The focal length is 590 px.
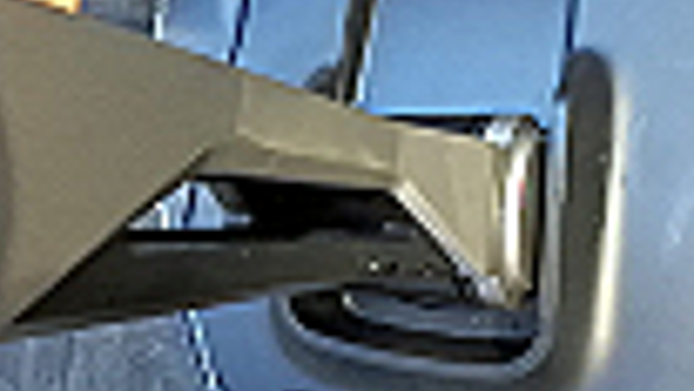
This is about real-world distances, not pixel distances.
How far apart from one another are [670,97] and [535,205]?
0.383 ft

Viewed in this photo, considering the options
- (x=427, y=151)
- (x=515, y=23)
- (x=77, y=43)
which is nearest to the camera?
(x=77, y=43)

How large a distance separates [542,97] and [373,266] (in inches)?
9.35

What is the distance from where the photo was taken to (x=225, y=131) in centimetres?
17.7

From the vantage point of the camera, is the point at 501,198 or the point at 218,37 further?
the point at 218,37

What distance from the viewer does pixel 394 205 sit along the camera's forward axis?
0.295 m

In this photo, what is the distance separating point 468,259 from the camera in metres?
0.311

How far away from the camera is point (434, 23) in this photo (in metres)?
0.495

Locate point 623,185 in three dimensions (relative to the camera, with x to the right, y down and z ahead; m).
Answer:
(0.180, -0.007, 0.367)

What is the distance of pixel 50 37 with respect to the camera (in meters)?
0.132

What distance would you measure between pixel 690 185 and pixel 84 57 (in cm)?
34.4

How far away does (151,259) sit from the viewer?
0.560ft

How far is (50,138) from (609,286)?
0.334 meters

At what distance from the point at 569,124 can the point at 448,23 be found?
6.43 inches

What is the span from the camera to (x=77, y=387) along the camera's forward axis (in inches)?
45.44

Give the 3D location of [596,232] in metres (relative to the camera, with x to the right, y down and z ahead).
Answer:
(0.163, 0.024, 0.368)

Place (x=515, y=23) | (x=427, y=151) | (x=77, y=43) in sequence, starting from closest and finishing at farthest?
1. (x=77, y=43)
2. (x=427, y=151)
3. (x=515, y=23)

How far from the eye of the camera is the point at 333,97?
499 millimetres

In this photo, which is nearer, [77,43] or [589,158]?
[77,43]

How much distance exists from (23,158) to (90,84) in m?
0.024

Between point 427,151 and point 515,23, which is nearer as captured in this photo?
point 427,151

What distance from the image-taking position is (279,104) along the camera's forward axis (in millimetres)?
199

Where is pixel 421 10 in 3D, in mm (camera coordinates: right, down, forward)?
(64, -157, 505)
